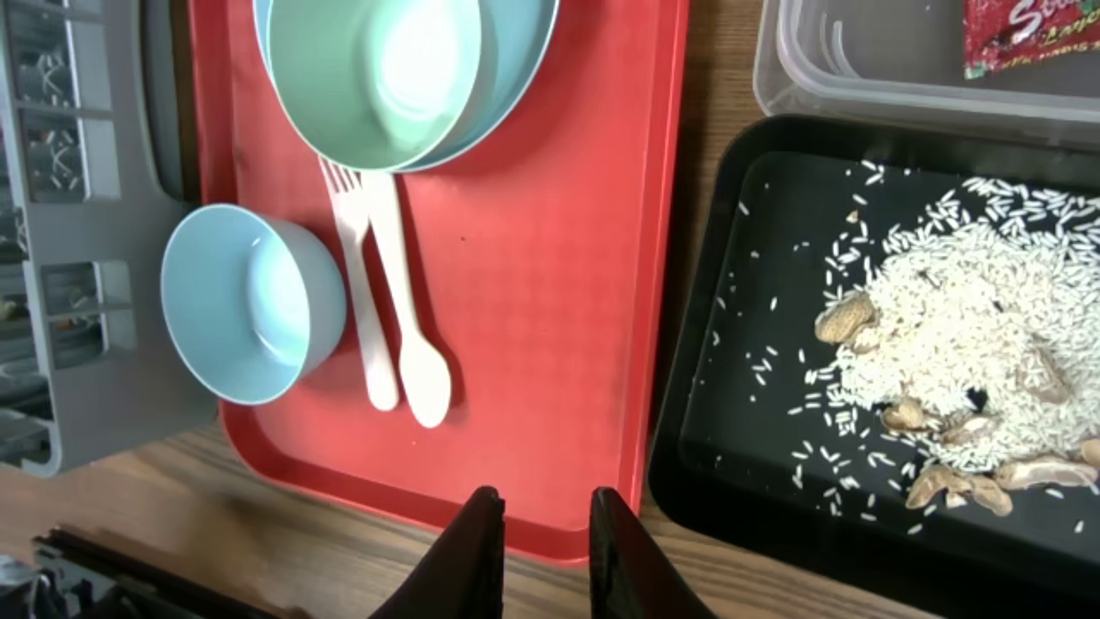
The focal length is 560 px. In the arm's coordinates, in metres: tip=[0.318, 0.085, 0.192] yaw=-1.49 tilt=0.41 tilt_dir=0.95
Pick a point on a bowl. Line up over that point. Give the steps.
Bowl: pixel (253, 301)
Going straight down, the gripper lands at: (672, 314)
Gap right in the picture ≈ -0.280 m
Gap up in the picture ≈ -0.009 m (as if seen from straight overhead; perspective puts the point's pixel above the landing spot)
Picture right, in the arm's axes = (cos(yaw), sin(yaw)) = (cos(-1.49), sin(-1.49)) = (0.081, -0.997)
Picture up, in the arm's axes = (-sin(yaw), cos(yaw)) = (0.997, 0.081)
Move = gap right × picture right + gap up × picture up = -0.280 × (0.081, -0.997) + (-0.009) × (0.997, 0.081) = (-0.032, 0.278) m
Goal = tip + move = (0.318, 0.085) + (-0.032, 0.278) = (0.286, 0.363) m
Length of the move = √((-0.032)² + 0.278²) = 0.280 m
Lined up before the move (within 0.02 m)? 0.280 ≥ 0.02, so no
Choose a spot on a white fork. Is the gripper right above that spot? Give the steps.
White fork: pixel (353, 220)
Going straight down, the gripper lands at: (672, 314)
Gap right in the picture ≈ -0.189 m
Gap up in the picture ≈ 0.045 m
Picture right, in the arm's axes = (cos(yaw), sin(yaw)) = (cos(-1.49), sin(-1.49)) = (0.081, -0.997)
Picture up, in the arm's axes = (-sin(yaw), cos(yaw)) = (0.997, 0.081)
Move = gap right × picture right + gap up × picture up = -0.189 × (0.081, -0.997) + 0.045 × (0.997, 0.081) = (0.030, 0.192) m
Goal = tip + move = (0.318, 0.085) + (0.030, 0.192) = (0.348, 0.277) m
Length of the move = √(0.030² + 0.192²) = 0.194 m
Lined up (within 0.02 m)? 0.194 ≥ 0.02, so no
